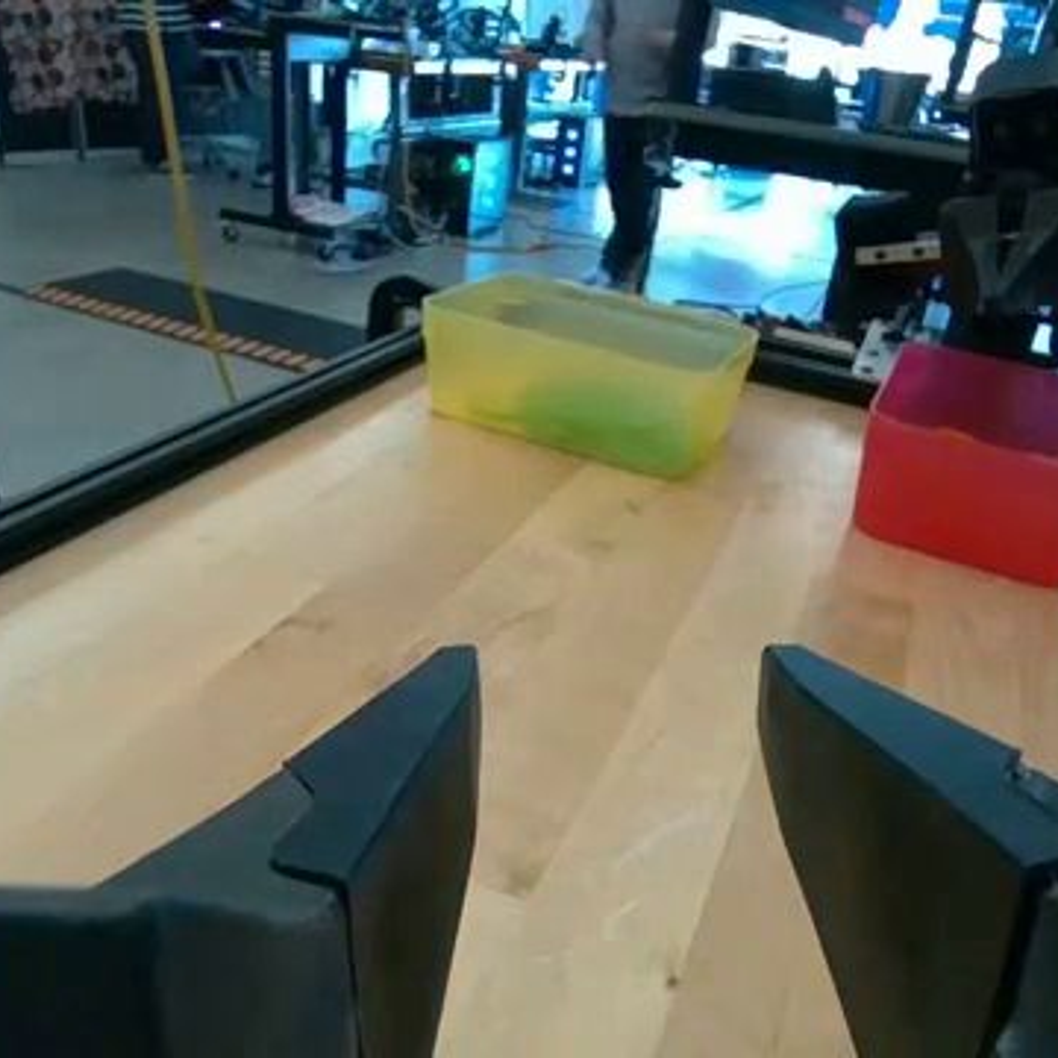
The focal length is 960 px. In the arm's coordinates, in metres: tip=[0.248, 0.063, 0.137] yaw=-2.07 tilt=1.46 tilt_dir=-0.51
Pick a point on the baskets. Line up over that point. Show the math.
Baskets: at (991, 486)
Where the gripper would land: below the picture
Gap right in the picture ≈ 0.229 m
Gap up in the picture ≈ 0.347 m
Picture right, in the arm's axes = (cos(yaw), sin(yaw)) = (cos(-2.07), sin(-2.07)) = (-0.479, -0.878)
Picture up, in the arm's axes = (-sin(yaw), cos(yaw)) = (0.878, -0.479)
Move = gap right × picture right + gap up × picture up = 0.229 × (-0.479, -0.878) + 0.347 × (0.878, -0.479) = (0.195, -0.367) m
Goal = tip + move = (0.248, 0.063) + (0.195, -0.367) = (0.443, -0.304) m
Distance to move = √(0.195² + (-0.367)²) = 0.416 m
Lined up before moving (within 0.02 m)? 0.416 ≥ 0.02, so no
